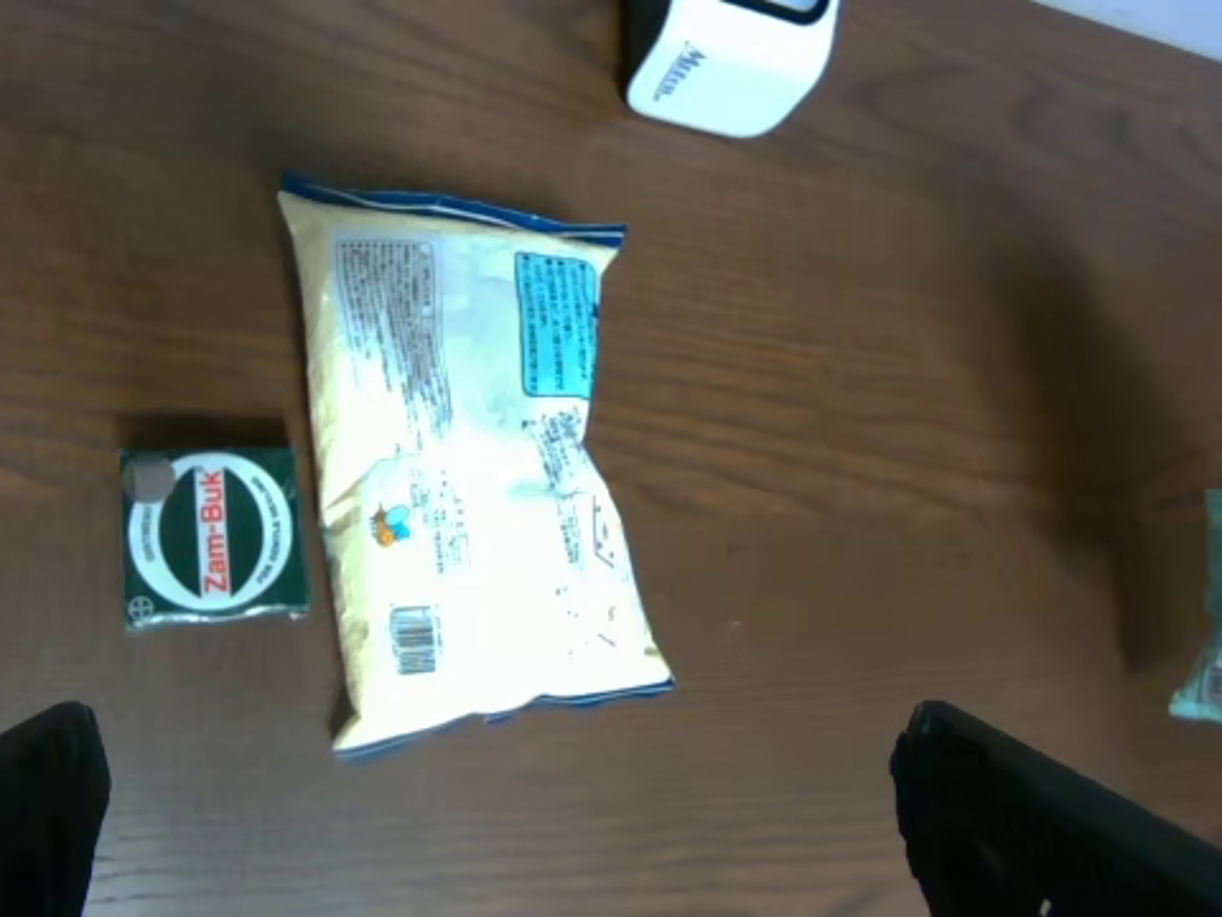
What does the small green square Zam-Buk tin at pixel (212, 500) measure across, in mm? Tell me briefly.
Looks like 60 mm.
